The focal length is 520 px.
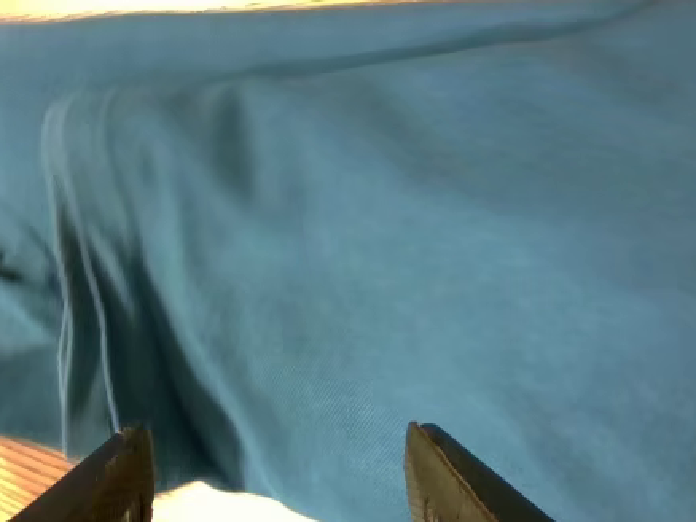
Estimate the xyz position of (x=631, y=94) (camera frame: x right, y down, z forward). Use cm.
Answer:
(8.0, -4.8, 15.6)

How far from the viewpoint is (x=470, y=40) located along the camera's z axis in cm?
16.8

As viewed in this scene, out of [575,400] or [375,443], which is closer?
[575,400]

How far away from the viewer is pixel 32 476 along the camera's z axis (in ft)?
0.95

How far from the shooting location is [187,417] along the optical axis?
8.80 inches

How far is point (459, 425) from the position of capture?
18.6 centimetres

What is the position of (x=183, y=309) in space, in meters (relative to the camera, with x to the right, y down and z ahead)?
(-0.069, 0.020, 0.211)

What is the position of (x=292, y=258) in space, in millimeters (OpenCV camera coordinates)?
(-21, -1, 194)

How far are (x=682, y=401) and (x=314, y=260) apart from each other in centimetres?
12.2

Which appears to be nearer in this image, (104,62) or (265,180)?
(265,180)

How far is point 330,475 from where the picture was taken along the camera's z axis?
0.20 metres

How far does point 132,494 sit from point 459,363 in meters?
0.13

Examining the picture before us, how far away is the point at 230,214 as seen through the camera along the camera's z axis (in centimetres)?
19.8

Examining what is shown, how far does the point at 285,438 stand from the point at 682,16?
188 millimetres

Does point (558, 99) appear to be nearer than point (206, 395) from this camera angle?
Yes

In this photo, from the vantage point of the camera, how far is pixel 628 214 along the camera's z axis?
15.9 centimetres

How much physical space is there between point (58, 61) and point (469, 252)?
203mm

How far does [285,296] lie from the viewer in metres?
0.20

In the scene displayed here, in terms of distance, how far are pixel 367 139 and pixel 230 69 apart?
0.221ft

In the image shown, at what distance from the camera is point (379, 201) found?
0.18 metres

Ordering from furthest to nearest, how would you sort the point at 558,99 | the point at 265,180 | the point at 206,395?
the point at 206,395
the point at 265,180
the point at 558,99

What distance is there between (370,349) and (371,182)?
0.06 m

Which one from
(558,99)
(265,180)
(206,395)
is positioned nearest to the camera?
(558,99)
